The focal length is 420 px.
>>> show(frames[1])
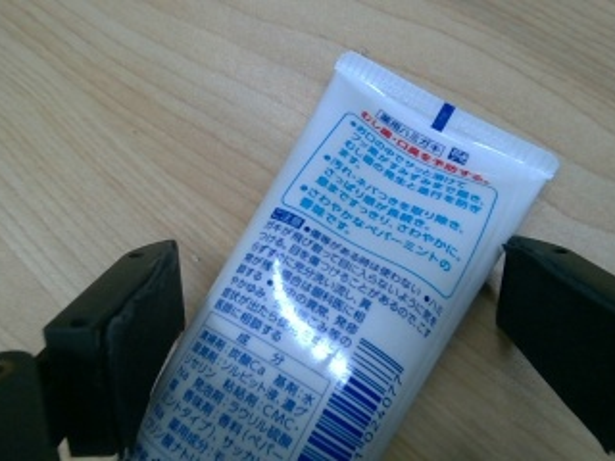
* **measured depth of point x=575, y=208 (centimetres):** 10.8
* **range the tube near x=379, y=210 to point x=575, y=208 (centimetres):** 5.3
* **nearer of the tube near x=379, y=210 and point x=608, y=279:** point x=608, y=279
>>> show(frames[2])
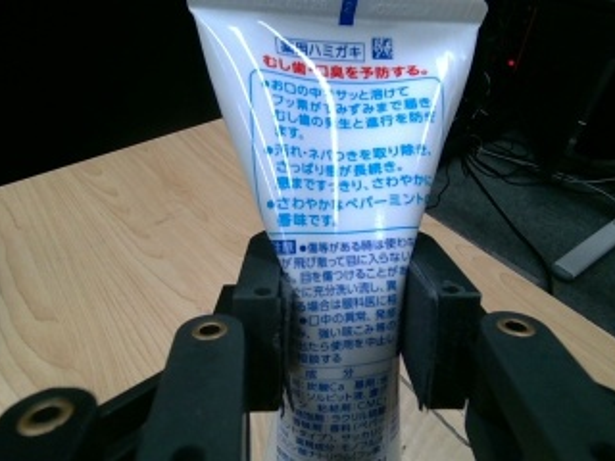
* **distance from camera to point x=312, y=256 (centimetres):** 8.2
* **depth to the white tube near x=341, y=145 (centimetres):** 7.9
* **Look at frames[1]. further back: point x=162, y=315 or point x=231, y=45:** point x=231, y=45
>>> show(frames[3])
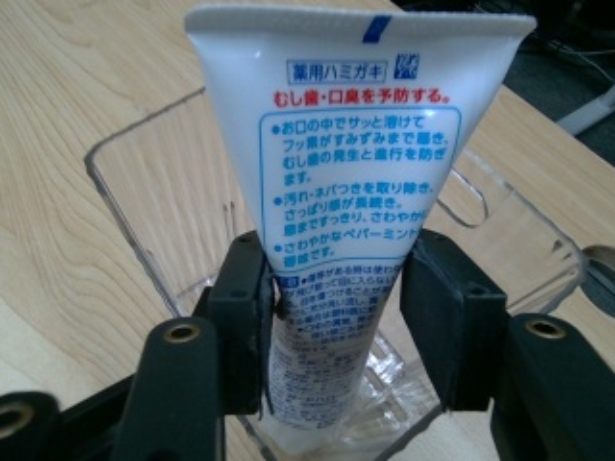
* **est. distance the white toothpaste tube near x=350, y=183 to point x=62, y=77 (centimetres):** 28.3
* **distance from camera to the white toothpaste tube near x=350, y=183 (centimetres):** 7.6
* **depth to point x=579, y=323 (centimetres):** 22.8
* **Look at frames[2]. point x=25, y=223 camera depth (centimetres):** 40.6
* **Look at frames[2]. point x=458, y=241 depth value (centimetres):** 41.0
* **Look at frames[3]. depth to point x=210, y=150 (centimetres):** 14.8
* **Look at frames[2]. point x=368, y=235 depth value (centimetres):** 8.2
